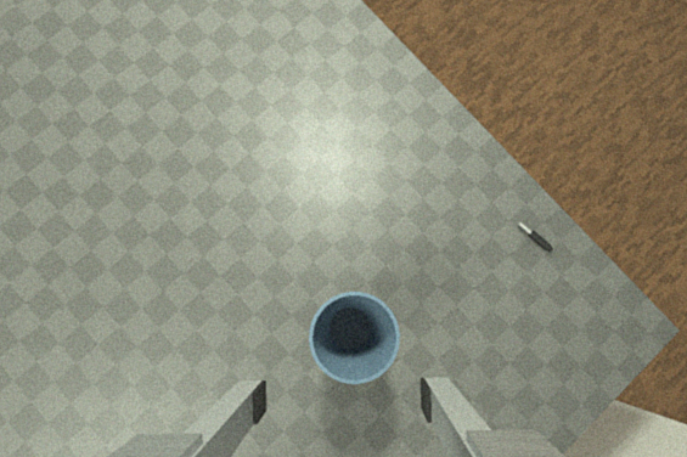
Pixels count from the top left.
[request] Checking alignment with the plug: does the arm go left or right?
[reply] Right.
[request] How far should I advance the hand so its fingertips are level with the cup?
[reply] 196mm.
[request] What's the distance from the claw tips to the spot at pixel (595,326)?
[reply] 366mm.
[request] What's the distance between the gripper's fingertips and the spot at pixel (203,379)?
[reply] 255mm.
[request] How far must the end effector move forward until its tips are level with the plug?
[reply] 218mm.
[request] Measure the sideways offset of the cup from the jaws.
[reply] 3mm right.
